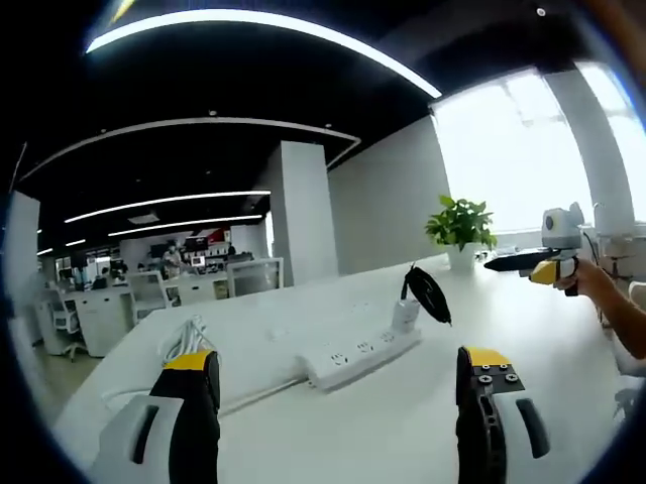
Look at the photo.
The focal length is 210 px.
point <485, 281> range from camera	2.0 ft
point <464, 175> range from camera	6.6 ft
point <487, 129> range from camera	5.2 ft
point <434, 338> range from camera	1.1 ft
point <291, 280> range from camera	9.6 ft
